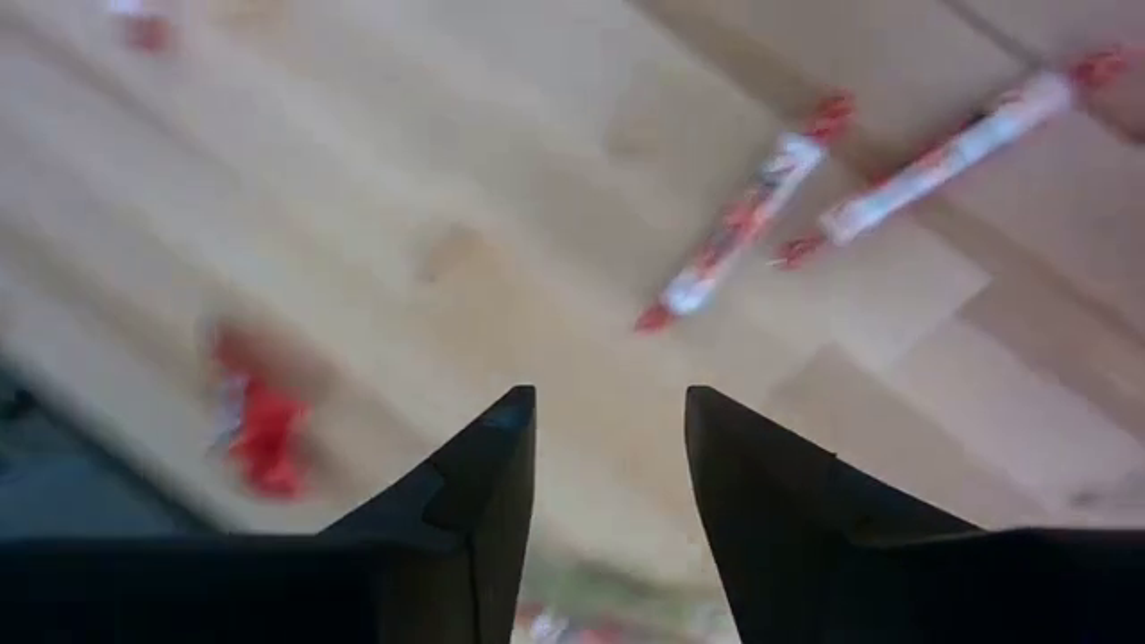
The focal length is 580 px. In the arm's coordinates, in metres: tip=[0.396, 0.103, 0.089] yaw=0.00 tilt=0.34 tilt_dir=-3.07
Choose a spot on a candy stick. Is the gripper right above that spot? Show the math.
Candy stick: pixel (748, 215)
Spot straight below the gripper: (696, 274)
Offset right in the image ~ 0.014 m
Offset up in the image ~ 0.020 m
Image right, in the arm's axes = (cos(yaw), sin(yaw)) = (cos(0.00), sin(0.00)) = (1.000, 0.000)
Image up, in the arm's axes = (-sin(yaw), cos(yaw)) = (0.000, 1.000)
Move = offset right * image right + offset up * image up = 0.014 * (1.000, 0.000) + 0.020 * (0.000, 1.000) = (0.014, 0.020) m
Goal = tip + move = (0.396, 0.103) + (0.014, 0.020) = (0.410, 0.123) m
Length of the move = sqrt(0.014**2 + 0.020**2) = 0.024 m
Lined up (within 0.02 m)? 0.024 >= 0.02, so no
